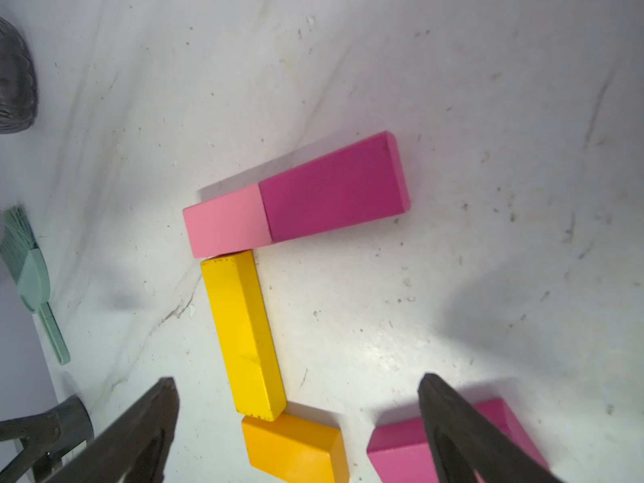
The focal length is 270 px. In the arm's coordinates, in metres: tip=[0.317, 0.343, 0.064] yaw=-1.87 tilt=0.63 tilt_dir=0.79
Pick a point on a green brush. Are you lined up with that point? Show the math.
Green brush: pixel (31, 276)
Where the gripper would land if lowered vertically: (348, 331)
Error right in the picture ≈ -0.431 m
Error up in the picture ≈ -0.048 m (measured in the arm's xy plane; from this camera angle, the point appears above the landing spot)
Picture right, in the arm's axes = (cos(yaw), sin(yaw)) = (cos(-1.87), sin(-1.87)) = (-0.295, -0.956)
Picture up, in the arm's axes = (-sin(yaw), cos(yaw)) = (0.956, -0.295)
Move = error right · picture right + error up · picture up = -0.431 · (-0.295, -0.956) + (-0.048) · (0.956, -0.295) = (0.081, 0.426) m
New position = tip + move = (0.317, 0.343) + (0.081, 0.426) = (0.398, 0.769) m
Distance to move = √(0.081² + 0.426²) = 0.434 m
Lined up (within 0.02 m)? 0.434 ≥ 0.02, so no
